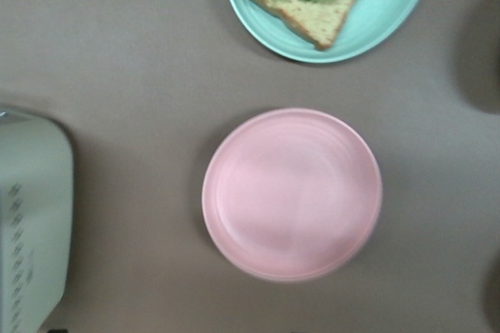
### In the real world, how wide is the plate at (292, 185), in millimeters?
About 200 millimeters.

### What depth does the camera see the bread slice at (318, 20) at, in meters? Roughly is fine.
About 0.37 meters.

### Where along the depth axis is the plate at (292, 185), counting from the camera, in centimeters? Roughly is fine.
About 43 centimeters.

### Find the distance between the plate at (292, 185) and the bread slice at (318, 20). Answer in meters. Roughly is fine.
About 0.17 meters.

